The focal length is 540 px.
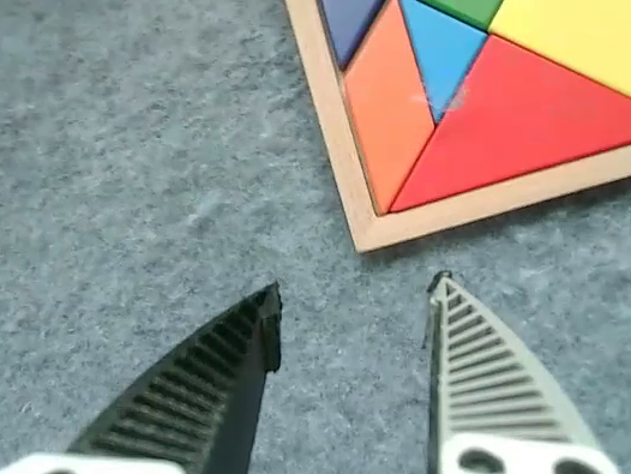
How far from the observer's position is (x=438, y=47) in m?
0.180

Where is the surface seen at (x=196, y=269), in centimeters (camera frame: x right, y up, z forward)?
(-4.4, -1.2, 19.9)

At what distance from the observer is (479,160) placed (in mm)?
178

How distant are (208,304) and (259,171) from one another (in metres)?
0.052

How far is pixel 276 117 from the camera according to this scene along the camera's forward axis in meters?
0.196

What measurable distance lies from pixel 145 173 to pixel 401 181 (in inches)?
3.73

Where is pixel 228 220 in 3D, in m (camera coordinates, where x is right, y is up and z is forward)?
(-0.032, 0.006, 0.197)

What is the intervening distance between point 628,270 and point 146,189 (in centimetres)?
16.9

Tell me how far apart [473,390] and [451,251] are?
0.100 metres

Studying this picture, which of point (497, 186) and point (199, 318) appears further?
point (199, 318)

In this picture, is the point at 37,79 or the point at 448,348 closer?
the point at 448,348

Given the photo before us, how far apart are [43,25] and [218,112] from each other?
0.080m

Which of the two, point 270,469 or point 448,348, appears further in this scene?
point 270,469

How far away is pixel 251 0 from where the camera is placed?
0.654 ft

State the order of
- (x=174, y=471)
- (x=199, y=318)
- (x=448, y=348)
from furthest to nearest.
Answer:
(x=199, y=318)
(x=448, y=348)
(x=174, y=471)

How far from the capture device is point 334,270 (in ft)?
0.632

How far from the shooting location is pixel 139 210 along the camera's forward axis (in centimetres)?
20.2

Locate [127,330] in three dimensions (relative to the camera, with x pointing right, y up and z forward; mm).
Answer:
(-70, -35, 202)

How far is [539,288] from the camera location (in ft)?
0.598

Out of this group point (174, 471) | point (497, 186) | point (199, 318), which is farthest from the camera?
point (199, 318)

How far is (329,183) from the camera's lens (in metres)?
0.194

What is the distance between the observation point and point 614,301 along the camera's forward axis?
0.587 feet

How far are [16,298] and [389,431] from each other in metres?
0.147
